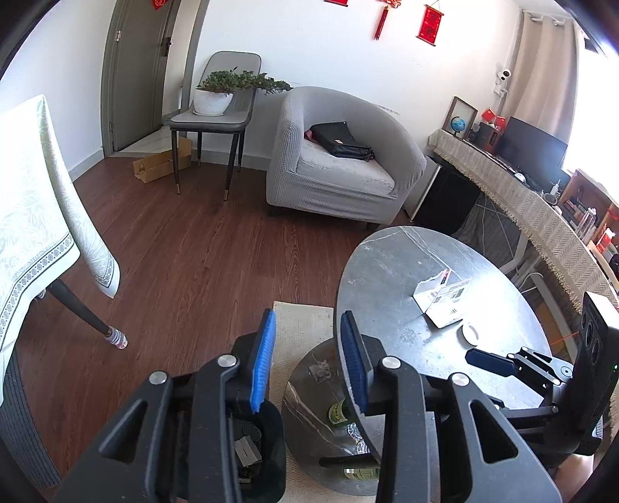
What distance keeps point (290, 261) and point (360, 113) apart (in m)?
0.977

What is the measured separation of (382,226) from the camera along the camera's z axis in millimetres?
1418

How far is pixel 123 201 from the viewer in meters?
1.024

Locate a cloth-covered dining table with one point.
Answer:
(31, 217)

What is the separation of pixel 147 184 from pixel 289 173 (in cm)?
95.3

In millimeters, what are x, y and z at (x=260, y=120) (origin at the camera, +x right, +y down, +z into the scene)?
(-300, -875, 1337)

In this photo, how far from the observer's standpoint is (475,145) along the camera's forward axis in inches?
50.61

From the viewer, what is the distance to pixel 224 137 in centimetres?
141.6

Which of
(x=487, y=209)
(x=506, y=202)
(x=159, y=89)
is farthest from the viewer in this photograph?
(x=159, y=89)

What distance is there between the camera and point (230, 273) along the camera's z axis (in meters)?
0.885

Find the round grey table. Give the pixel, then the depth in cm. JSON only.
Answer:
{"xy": [387, 279], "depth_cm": 29.1}

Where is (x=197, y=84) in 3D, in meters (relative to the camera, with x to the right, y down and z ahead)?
(-0.708, -1.112, 1.116)

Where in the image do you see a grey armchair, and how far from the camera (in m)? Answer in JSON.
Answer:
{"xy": [337, 170], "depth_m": 0.980}

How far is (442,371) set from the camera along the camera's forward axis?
0.206 metres

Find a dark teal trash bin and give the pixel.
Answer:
(267, 445)

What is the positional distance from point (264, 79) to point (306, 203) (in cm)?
75.6

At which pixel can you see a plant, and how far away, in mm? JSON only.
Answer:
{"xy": [213, 101], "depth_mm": 948}

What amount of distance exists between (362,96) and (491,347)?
153.2cm

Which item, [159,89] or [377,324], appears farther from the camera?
[159,89]

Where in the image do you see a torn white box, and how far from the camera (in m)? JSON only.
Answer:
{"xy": [441, 302], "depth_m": 0.258}

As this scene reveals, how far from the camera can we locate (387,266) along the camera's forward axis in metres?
0.311

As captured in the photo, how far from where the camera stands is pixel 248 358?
0.083 m

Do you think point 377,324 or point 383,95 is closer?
point 377,324
